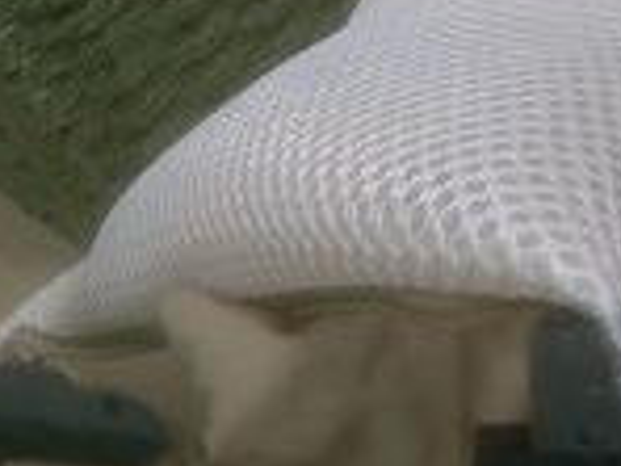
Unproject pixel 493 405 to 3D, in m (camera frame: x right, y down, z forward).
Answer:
(0.023, 0.022, 0.113)

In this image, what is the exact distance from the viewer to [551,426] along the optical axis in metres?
0.077

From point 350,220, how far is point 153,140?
0.190 m

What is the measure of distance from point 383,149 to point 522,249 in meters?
0.030

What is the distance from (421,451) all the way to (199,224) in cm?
5.0

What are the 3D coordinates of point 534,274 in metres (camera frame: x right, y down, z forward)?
(0.026, 0.005, 0.104)

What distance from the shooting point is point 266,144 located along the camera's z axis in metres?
0.142

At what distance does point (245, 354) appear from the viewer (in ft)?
0.450

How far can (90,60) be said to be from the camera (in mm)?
275

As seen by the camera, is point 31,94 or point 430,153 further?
point 31,94

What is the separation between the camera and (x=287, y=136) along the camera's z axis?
142 mm

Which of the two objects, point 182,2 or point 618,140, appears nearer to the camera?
point 618,140

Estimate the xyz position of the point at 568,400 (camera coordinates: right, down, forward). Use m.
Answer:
(0.024, 0.016, 0.081)

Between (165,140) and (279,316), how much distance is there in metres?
0.173

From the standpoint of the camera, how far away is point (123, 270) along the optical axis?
0.174 meters

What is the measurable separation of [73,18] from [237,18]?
5.4 cm

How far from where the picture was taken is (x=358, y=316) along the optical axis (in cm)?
13.0

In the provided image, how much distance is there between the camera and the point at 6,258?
33.3 cm

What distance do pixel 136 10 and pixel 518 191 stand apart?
0.185 meters

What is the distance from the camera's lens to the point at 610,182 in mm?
127
